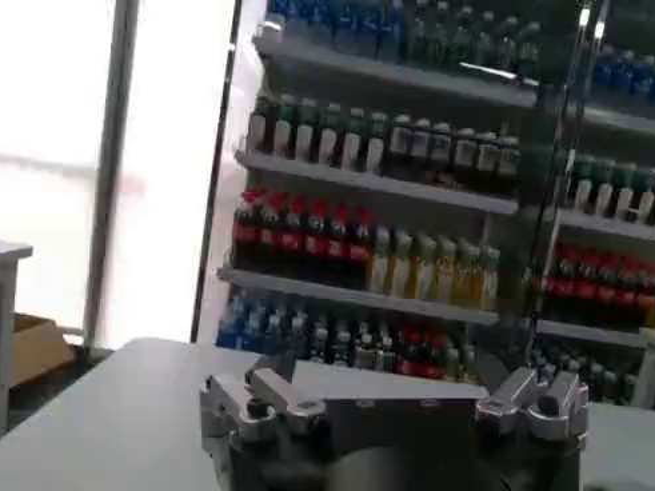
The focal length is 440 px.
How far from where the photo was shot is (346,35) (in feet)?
4.527

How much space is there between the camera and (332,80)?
1532mm

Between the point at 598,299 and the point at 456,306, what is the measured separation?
0.478 m

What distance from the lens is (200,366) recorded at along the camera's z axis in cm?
55.5

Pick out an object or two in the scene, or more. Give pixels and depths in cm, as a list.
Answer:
- bottle shelves [375,148]: 136.3 cm

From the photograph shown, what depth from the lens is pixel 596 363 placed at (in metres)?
1.430

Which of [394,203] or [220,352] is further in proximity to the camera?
[394,203]

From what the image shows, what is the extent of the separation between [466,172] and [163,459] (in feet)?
4.076

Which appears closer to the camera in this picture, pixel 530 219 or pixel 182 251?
pixel 530 219

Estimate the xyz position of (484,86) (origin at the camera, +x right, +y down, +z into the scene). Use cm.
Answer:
(49.2, -49.7, 133.9)

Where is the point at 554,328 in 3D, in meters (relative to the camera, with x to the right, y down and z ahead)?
(0.733, 0.269, 1.359)

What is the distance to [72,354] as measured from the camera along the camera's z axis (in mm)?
1961

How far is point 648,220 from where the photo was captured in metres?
1.395

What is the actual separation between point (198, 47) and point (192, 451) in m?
1.913

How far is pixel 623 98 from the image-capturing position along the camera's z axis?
138.3 cm

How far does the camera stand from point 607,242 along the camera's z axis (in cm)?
165.7

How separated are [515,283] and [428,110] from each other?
2.289 ft

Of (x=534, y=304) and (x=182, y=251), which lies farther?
(x=182, y=251)
